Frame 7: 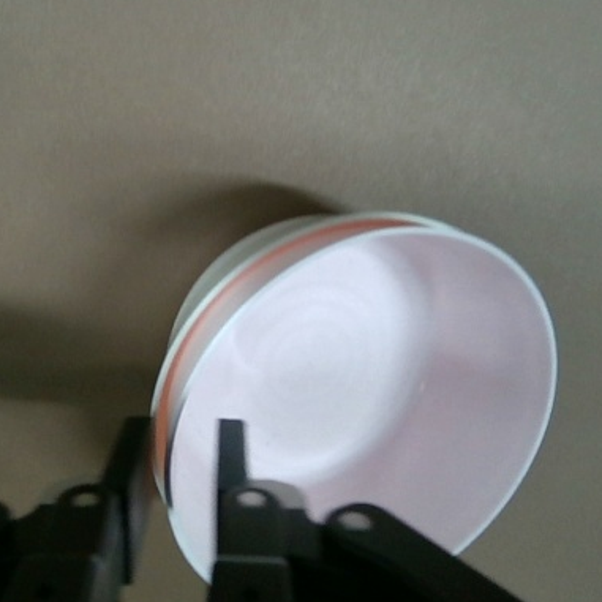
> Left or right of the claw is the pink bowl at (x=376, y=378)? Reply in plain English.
With respect to the fingers, the pink bowl at (x=376, y=378) is located on the right.
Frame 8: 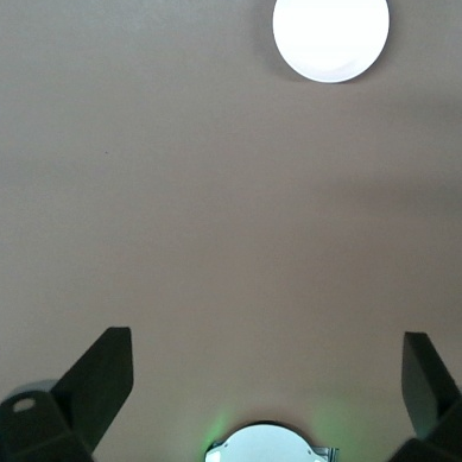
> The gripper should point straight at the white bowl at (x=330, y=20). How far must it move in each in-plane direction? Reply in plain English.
The lateral and vertical move bringing the gripper in line with the white bowl at (x=330, y=20) is 4.7 centimeters to the right and 21.3 centimeters up.
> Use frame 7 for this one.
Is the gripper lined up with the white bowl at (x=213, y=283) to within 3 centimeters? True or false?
False.
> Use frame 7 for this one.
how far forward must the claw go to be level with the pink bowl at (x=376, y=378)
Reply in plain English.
Depth-wise, along the approach, the pink bowl at (x=376, y=378) lies in front of the fingers by 3.8 centimeters.
